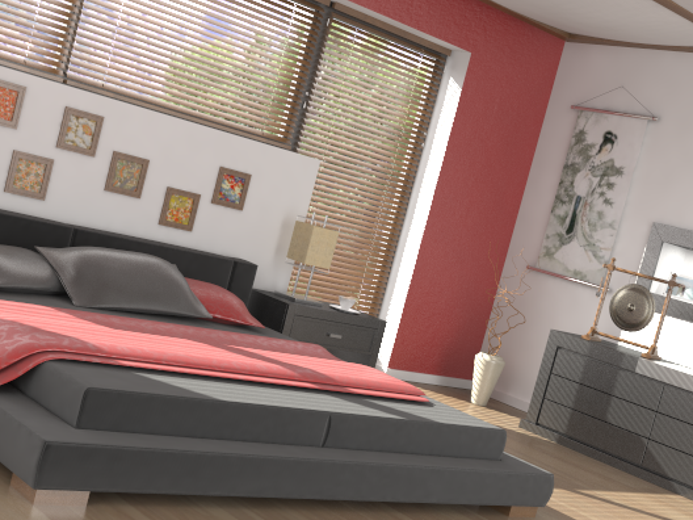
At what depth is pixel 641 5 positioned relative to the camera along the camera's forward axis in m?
5.92

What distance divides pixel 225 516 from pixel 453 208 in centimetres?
421

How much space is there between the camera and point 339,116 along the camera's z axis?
7.04 m

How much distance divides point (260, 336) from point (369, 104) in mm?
2459

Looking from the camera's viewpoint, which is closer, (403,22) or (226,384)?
(226,384)

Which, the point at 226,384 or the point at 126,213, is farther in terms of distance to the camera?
the point at 126,213

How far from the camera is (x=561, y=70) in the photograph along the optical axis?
7.75 metres

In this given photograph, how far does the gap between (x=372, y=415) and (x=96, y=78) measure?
2.73 metres

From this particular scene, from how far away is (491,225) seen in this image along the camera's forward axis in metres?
7.68

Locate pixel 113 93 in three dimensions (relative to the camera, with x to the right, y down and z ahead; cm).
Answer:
(-118, -84, 603)

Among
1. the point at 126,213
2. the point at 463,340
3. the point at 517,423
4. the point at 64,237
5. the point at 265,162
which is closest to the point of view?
the point at 64,237

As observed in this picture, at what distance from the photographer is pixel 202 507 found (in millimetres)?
3550

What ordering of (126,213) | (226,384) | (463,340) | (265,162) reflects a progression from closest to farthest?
(226,384) → (126,213) → (265,162) → (463,340)

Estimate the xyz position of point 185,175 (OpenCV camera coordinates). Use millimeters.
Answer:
(-827, -434, 6081)

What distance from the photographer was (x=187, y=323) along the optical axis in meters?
5.20

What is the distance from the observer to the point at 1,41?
18.5 ft

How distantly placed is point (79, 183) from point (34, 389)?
230 centimetres

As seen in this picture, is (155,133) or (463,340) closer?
(155,133)

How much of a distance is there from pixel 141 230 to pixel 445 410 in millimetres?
2109

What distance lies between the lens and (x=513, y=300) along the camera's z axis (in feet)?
25.3

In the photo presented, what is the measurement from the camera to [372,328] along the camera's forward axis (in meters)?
6.48

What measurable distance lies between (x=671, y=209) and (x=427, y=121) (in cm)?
163

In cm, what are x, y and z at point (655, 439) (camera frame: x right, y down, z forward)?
(164, 95, 605)
